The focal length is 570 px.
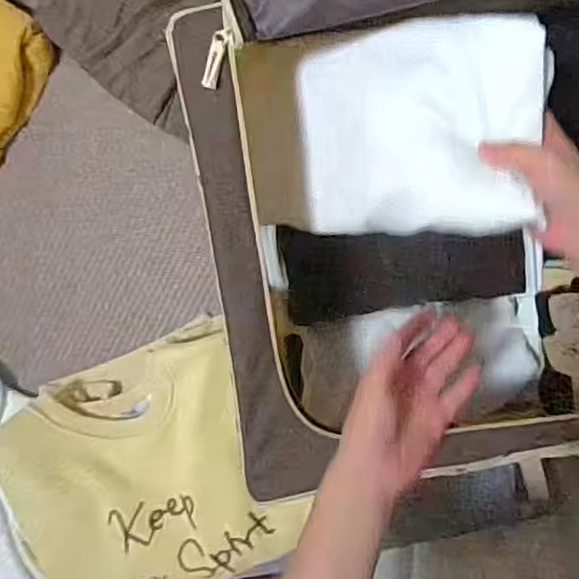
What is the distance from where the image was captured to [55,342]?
32.99 inches

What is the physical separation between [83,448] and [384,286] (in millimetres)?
412

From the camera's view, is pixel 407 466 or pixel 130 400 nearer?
pixel 407 466

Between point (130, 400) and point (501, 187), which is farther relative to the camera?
point (130, 400)

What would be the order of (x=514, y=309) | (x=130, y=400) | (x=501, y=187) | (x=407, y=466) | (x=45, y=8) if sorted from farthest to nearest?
(x=130, y=400)
(x=45, y=8)
(x=514, y=309)
(x=407, y=466)
(x=501, y=187)

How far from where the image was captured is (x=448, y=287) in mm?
605

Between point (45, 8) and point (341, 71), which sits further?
point (45, 8)

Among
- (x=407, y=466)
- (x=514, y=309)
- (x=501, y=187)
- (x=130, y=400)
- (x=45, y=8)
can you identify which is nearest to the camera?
(x=501, y=187)

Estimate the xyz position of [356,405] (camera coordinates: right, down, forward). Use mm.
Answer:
(51, 83, 433)

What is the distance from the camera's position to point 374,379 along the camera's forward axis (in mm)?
432

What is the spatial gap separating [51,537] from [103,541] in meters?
0.065

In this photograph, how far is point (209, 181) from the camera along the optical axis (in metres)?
0.450

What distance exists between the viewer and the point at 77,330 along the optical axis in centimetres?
83.1

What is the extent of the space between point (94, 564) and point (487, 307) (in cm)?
54.2

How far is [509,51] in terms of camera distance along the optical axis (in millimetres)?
366

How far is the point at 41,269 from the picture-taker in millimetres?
830

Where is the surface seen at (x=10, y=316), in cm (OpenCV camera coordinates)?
(-37.0, 2.8, 85.1)

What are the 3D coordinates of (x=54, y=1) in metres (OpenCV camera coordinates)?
(-0.267, -0.333, 0.663)

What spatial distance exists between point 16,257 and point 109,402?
0.243m

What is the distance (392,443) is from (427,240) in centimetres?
25.0

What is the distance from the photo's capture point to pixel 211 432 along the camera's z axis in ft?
2.371

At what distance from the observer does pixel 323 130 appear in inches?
19.51

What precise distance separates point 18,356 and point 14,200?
0.689 ft
